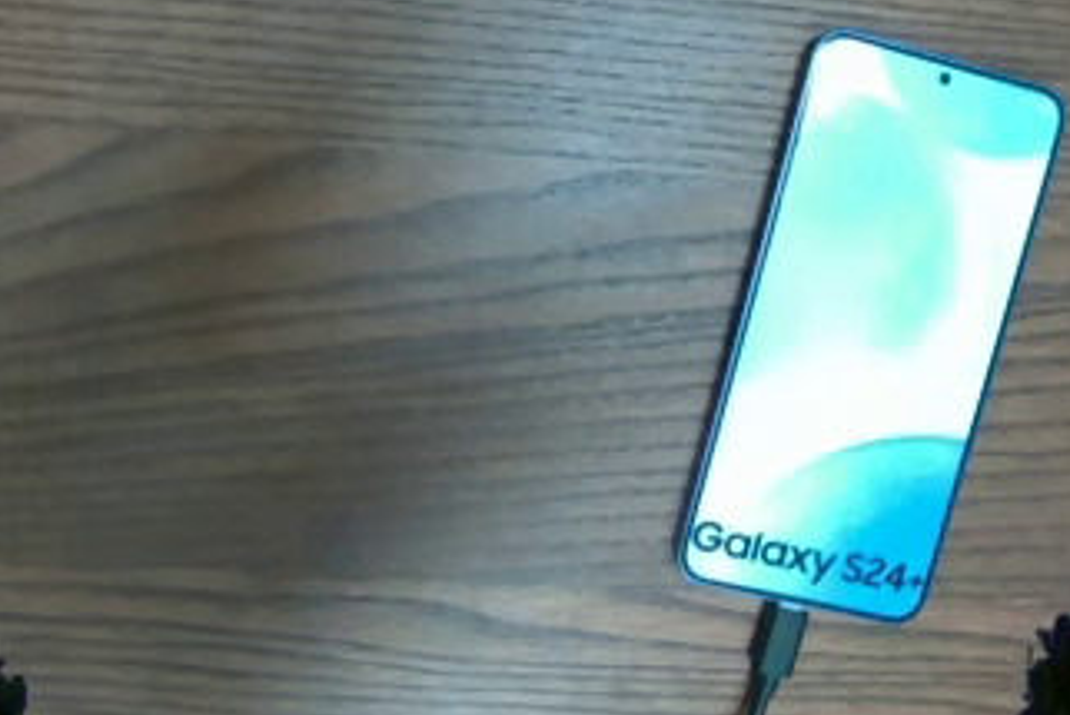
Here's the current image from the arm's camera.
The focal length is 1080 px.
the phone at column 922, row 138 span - 6.3 inches.
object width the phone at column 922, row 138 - 3.0 inches.
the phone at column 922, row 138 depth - 11.7 inches.
